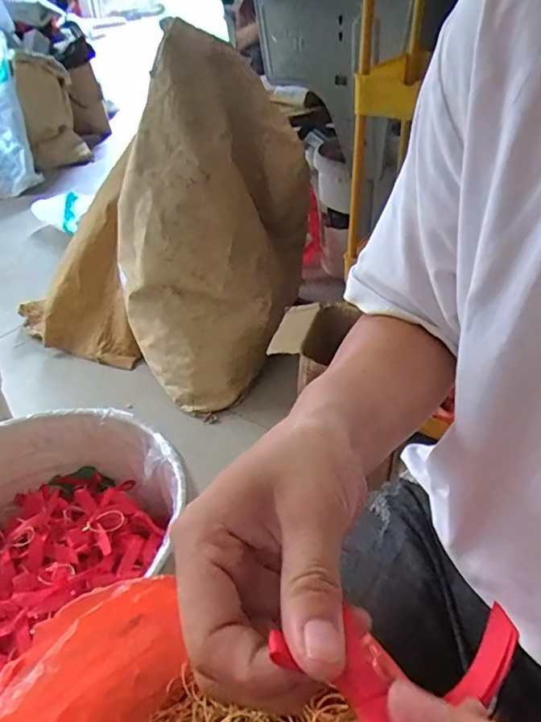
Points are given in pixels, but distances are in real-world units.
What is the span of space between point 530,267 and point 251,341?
868mm

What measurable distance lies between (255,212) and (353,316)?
371 mm

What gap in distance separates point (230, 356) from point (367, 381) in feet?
2.646

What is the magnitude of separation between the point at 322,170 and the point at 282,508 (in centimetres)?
139.3

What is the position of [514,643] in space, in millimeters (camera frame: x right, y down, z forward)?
(133, 154, 286)

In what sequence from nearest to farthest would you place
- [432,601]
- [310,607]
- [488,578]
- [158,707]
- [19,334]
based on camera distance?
[310,607]
[158,707]
[488,578]
[432,601]
[19,334]

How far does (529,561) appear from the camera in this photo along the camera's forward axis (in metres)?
0.280

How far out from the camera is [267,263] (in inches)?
41.58

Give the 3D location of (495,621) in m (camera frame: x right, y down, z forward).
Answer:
(0.127, 0.147, 0.295)

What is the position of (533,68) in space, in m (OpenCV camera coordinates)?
(0.106, -0.118, 0.211)

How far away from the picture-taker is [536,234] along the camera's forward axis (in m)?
0.229

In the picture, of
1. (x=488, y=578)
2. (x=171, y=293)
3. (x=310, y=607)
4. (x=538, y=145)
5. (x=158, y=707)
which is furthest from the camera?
(x=171, y=293)

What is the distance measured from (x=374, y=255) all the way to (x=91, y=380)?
3.238ft

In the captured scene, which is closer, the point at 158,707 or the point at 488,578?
the point at 158,707

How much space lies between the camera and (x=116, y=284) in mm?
1238

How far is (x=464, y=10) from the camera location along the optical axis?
23.7 centimetres

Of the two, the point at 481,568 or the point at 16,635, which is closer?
the point at 481,568

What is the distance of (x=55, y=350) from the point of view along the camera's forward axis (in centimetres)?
126.5

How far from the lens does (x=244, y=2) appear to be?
6.425 feet

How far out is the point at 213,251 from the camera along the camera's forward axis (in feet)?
3.240

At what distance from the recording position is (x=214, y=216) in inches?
37.22

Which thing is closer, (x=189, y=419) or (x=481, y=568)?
(x=481, y=568)

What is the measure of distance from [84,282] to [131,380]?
255 mm
